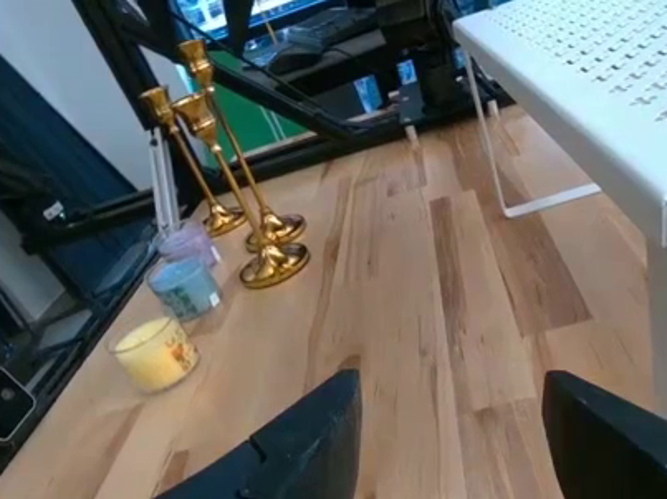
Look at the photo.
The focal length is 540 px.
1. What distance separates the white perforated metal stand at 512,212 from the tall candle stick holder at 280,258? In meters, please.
0.208 meters
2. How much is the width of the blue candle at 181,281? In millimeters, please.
45 millimeters
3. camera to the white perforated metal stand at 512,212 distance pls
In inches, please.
17.6 inches
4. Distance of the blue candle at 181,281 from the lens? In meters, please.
0.452 meters
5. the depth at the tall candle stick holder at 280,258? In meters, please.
0.483 meters
